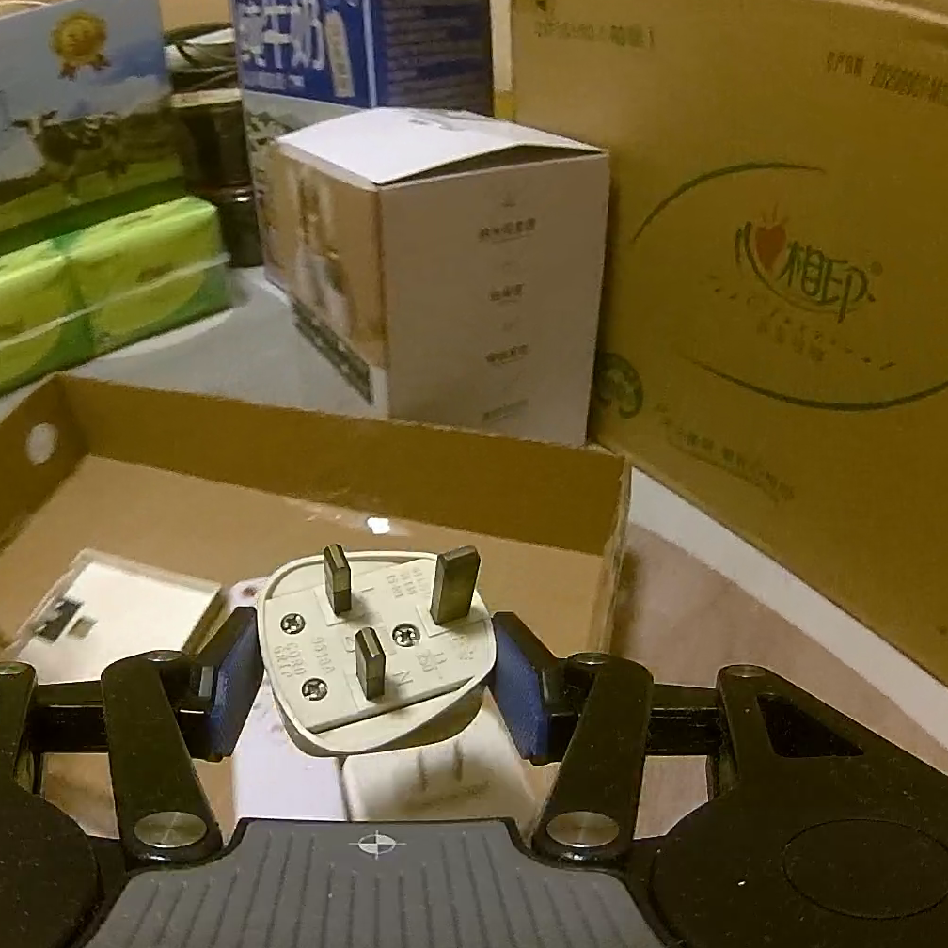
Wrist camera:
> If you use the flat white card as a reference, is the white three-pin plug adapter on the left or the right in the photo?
right
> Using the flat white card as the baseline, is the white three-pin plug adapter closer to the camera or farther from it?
closer
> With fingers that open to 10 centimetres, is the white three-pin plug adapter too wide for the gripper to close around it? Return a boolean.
false
